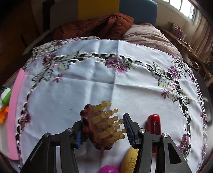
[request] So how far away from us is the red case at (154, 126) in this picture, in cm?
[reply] Roughly 11.2 cm
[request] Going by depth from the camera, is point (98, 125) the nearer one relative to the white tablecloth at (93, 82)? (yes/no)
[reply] Yes
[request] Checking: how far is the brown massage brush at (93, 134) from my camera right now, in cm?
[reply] Roughly 7.8 cm
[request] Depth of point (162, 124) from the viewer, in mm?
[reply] Roughly 131 mm
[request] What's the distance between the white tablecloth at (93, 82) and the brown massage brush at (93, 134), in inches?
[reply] Roughly 4.5 in
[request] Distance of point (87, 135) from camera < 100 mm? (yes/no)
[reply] Yes
